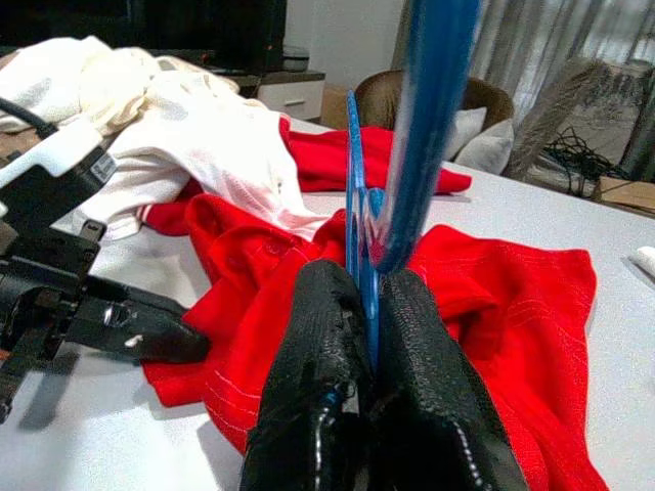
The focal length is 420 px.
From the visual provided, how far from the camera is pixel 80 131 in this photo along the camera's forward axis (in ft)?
0.544

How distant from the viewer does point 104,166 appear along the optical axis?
0.567ft

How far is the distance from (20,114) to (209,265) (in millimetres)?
120

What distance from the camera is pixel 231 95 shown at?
0.390 metres

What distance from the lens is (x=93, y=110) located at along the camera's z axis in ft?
1.148

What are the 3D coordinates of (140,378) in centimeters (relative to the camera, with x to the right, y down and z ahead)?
(-9.5, 7.1, 21.2)

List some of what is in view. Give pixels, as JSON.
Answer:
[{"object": "blue bar", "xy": [360, 235]}]

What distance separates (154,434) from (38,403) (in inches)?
2.27

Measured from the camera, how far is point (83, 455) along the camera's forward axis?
0.176 m

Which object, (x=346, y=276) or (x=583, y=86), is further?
(x=583, y=86)

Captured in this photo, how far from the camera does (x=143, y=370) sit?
214 millimetres

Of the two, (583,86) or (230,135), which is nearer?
(230,135)

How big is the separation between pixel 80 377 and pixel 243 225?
0.119 m

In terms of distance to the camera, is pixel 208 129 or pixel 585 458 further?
pixel 208 129

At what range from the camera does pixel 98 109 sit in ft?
1.154

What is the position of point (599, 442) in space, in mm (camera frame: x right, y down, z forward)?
(141, 105, 214)

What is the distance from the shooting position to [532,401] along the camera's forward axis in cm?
20.1

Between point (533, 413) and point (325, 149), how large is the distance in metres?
0.369
